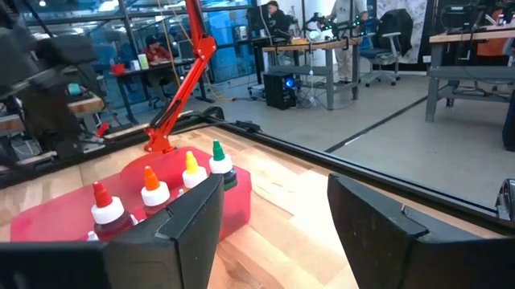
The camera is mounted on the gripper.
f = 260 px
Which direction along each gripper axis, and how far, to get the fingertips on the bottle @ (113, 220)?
15.2 cm left; 10.5 cm down; 11.9 cm forward
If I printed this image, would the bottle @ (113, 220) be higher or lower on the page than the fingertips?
Lower
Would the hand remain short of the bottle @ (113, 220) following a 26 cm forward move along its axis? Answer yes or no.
No
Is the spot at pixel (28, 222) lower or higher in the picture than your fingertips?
Lower
